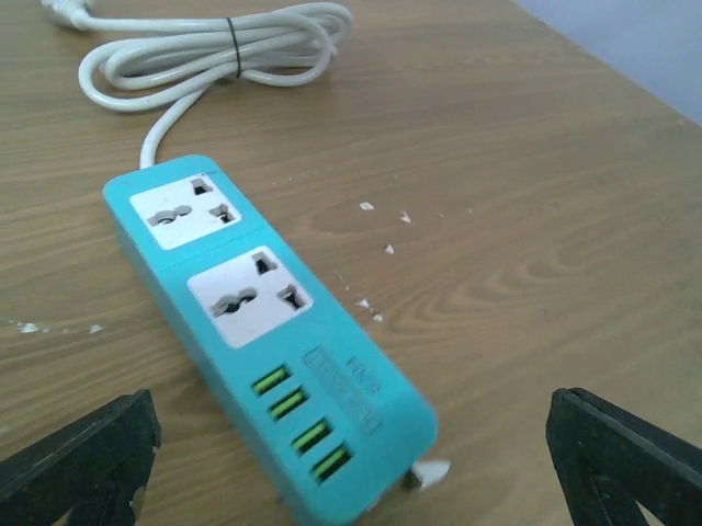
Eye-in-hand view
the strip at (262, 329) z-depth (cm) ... 15
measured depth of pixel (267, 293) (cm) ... 16
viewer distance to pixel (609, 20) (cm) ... 46
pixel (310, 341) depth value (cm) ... 15
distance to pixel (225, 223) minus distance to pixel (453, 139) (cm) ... -12
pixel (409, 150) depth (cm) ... 28
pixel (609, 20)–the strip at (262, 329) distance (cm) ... 53
